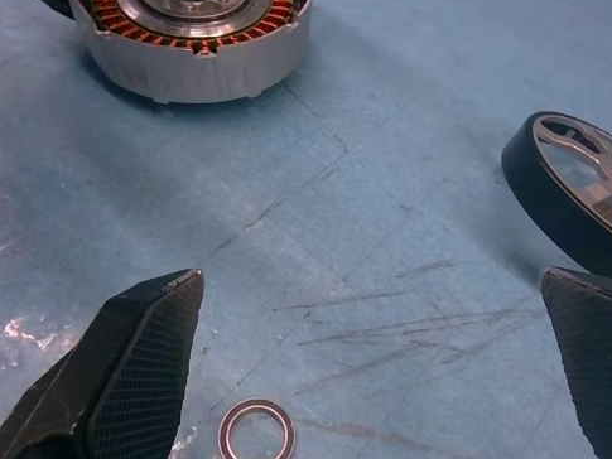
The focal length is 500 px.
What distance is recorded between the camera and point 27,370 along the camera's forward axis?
0.453ft

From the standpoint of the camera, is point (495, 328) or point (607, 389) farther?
point (495, 328)

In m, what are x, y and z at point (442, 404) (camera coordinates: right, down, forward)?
(0.042, 0.054, 0.151)

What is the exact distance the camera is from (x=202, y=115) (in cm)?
20.2

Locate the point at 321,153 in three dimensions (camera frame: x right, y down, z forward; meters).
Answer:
(0.006, -0.031, 0.201)

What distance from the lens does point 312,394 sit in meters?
0.147

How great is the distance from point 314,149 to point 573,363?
134 mm

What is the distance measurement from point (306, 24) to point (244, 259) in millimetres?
102

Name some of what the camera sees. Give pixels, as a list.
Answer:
- small thin washer ring (256,438)

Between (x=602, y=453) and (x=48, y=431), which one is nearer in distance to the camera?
(x=48, y=431)

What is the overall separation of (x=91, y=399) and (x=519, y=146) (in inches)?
6.62

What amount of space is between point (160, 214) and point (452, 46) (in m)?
0.178

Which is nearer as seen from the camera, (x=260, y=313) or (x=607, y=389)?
(x=607, y=389)

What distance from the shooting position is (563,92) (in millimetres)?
252

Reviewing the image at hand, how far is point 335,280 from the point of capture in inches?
6.69

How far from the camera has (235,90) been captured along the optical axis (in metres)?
0.193

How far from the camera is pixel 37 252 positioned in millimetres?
158

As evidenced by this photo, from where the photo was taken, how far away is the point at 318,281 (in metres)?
0.169
